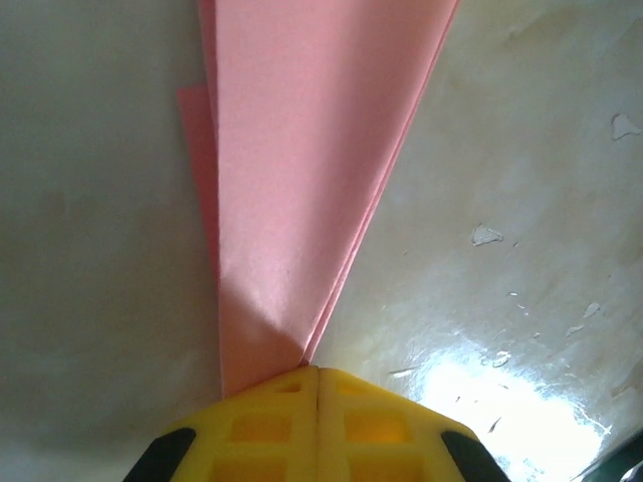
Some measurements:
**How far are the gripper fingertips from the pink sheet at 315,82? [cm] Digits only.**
6.7

